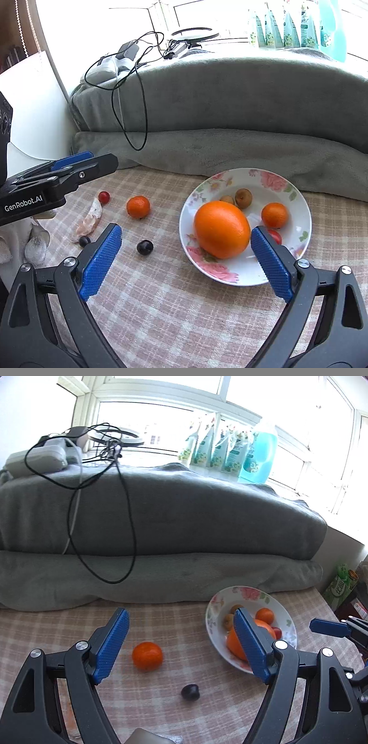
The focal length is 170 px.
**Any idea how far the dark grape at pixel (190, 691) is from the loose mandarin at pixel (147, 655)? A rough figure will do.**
71 millimeters

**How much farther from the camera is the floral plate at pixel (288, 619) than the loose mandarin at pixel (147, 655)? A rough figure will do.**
88 millimeters

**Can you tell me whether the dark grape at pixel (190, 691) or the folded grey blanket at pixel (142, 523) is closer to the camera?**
The dark grape

